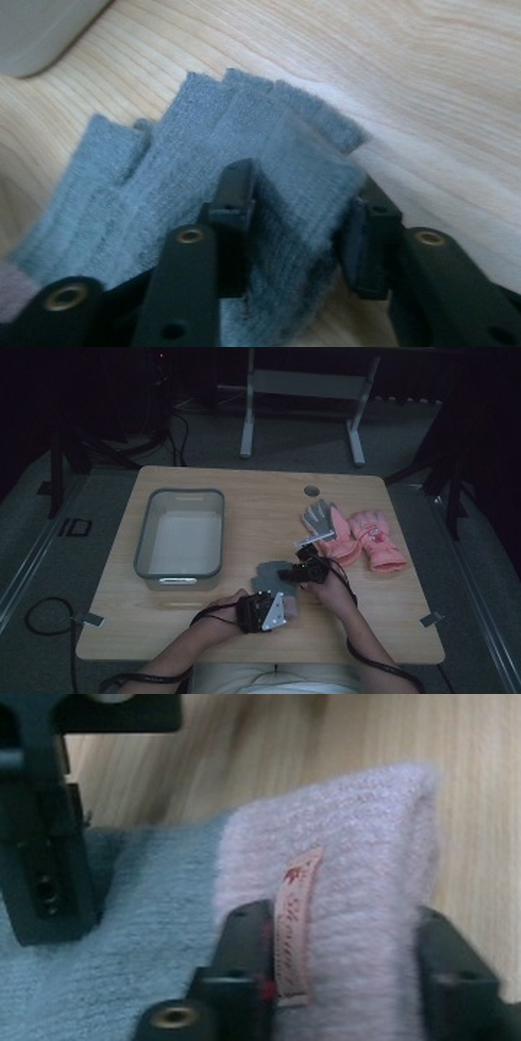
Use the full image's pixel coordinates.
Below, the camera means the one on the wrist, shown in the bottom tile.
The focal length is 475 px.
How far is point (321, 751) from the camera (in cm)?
15.7
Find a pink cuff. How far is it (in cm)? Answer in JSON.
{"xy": [358, 884], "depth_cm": 9.3}
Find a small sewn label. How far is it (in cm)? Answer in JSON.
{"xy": [295, 922], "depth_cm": 9.5}
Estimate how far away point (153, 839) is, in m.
0.16
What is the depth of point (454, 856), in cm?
12.6
